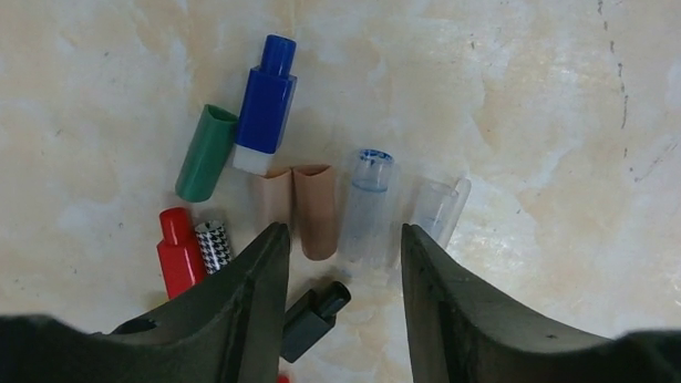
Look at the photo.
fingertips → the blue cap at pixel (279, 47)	61 millimeters
